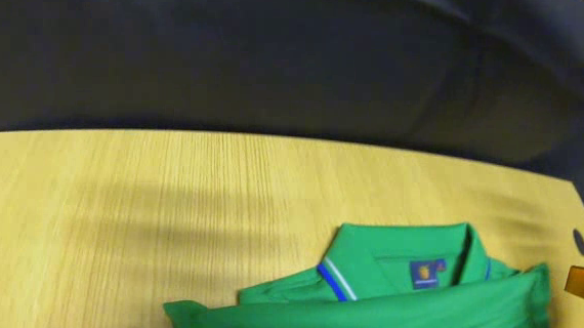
1. Give me the depth of point (93, 172).
Options: 16.6 inches | 5.2 inches | 29.8 inches | 9.3 inches
9.3 inches
2. How far does point (56, 5) lie from the point of view of this shot?
Options: 59.6 inches | 6.4 inches | 28.4 inches | 13.5 inches
6.4 inches
3. Point (246, 31) or point (47, 300), farther from camera?
Options: point (246, 31) | point (47, 300)
point (246, 31)
4. How much is the distance from point (239, 142) to point (246, 31)?
Options: 4.6 inches | 7.5 inches
4.6 inches
5. Is it the case that point (102, 53) lies farther from the camera than point (239, 142)?
Options: Yes | No
No
6. What's the z-distance of point (97, 236) from the camera?
Options: 18.1 inches | 11.9 inches | 27.6 inches | 7.8 inches
7.8 inches
7. how far away is point (93, 172) from point (47, 300)
Options: 3.0 inches | 8.4 inches | 5.0 inches
5.0 inches
8. Any idea how far point (56, 5) is from point (97, 236)?
Options: 3.9 inches | 7.8 inches
7.8 inches
